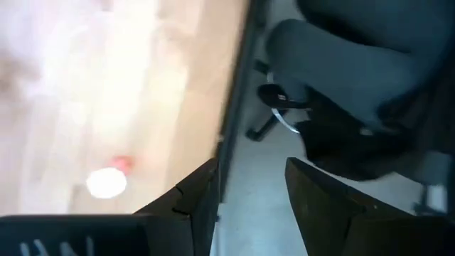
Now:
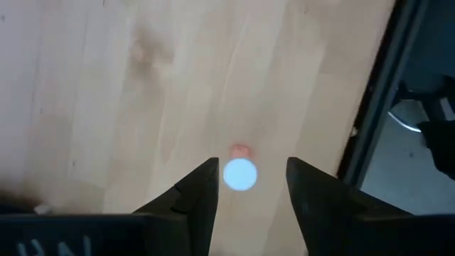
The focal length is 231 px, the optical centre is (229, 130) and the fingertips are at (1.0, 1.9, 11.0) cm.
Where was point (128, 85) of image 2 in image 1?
out of view
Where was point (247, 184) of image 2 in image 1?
[114, 192]
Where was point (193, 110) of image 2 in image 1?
[64, 126]
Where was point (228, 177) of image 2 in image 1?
[92, 187]
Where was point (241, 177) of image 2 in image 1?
[108, 186]
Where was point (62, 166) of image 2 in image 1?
out of view
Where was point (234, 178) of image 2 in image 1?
[99, 187]
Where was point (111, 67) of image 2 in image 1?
out of view
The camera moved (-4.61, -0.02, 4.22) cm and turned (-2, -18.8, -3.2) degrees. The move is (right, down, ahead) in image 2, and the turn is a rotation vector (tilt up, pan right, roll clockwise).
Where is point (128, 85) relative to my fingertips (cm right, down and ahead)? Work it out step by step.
In image 1: out of view, so can't triangulate
Estimated depth ≈ 22.9 cm
Right of the camera = (x − centre x) × depth ÷ focal length = (128 − 229) × 22.9 ÷ 231 = -10.0 cm
Down from the camera = (y − centre y) × depth ÷ focal length = (85 − 130) × 22.9 ÷ 231 = -4.5 cm
From the fingertips = (right, down, depth) − fingertips = (-10.0, -4.5, 22.9) − (1.0, 1.9, 11.0) = (-11.0, -6.4, 11.9) cm
Between the fingers? no
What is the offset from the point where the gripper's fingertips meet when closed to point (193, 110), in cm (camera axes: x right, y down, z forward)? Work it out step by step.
In image 1: (64, 126)
Lens distortion: small
With the camera's turn undone = (64, 126) rotated by (2, 18.8, 3.2) degrees = (160, 113)
Parallax in x = 160 − 193 = -33 px
Pixels from centre = 160 − 229 = -69 px
Depth = (focal length × move right − pixels from centre × move ahead) ÷ parallax = (231 × (-4.61) − (-69) × 4.22) ÷ (-33) = (-1064.91 − (-291.18)) ÷ (-33) = -773.73 ÷ (-33) = 23.4 cm
Right of the camera = (x − centre x) × depth ÷ focal length = (193 − 229) × 23.4 ÷ 231 = -3.6 cm
Down from the camera = (y − centre y) × depth ÷ focal length = (110 − 130) × 23.4 ÷ 231 = -2.0 cm
From the fingertips = (right, down, depth) − fingertips = (-3.6, -2.0, 23.4) − (1.0, 1.9, 11.0) = (-4.6, -3.9, 12.4) cm
Between the fingers? no
